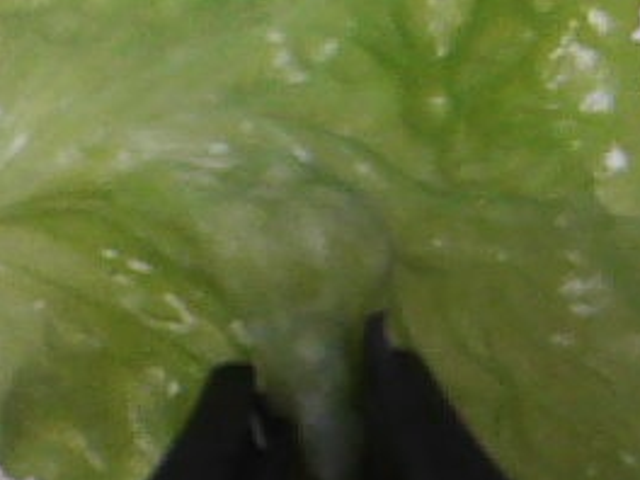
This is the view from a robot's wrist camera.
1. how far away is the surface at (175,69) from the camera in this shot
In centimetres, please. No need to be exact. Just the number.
13
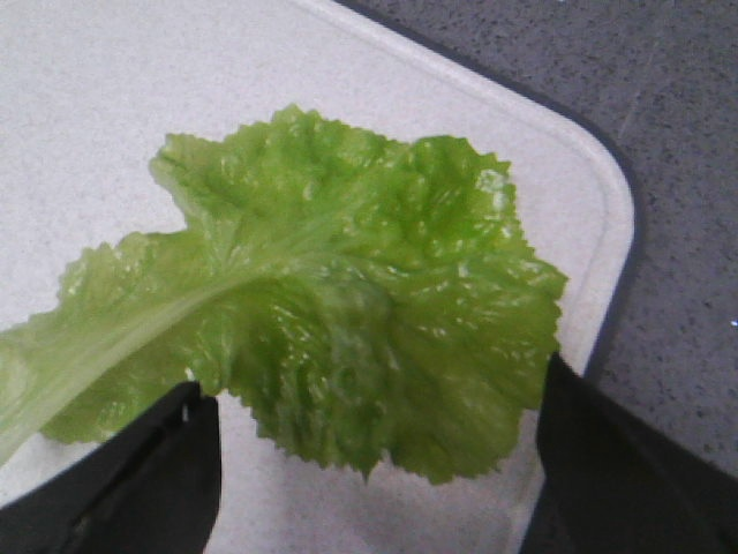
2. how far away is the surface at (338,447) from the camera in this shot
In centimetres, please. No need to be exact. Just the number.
16
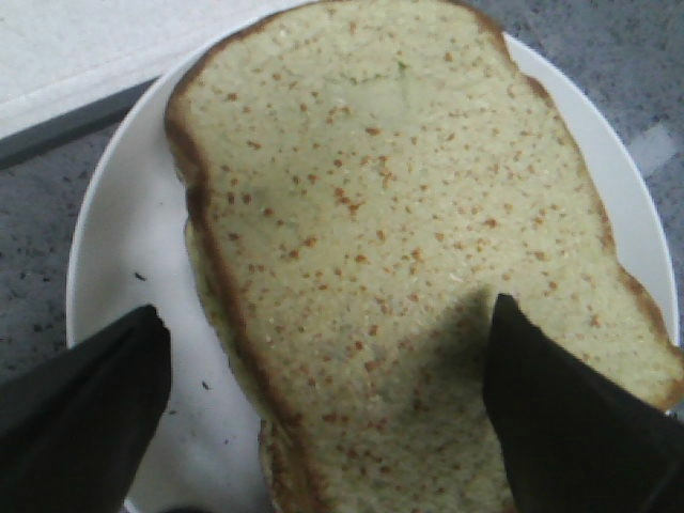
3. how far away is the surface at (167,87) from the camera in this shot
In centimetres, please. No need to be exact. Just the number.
14
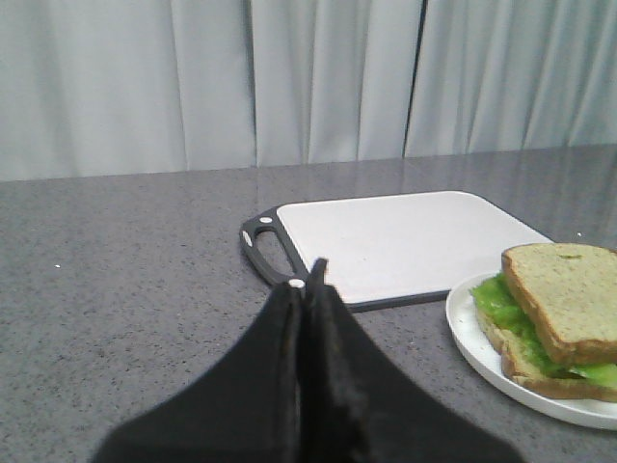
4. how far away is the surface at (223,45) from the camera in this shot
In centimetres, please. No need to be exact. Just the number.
71
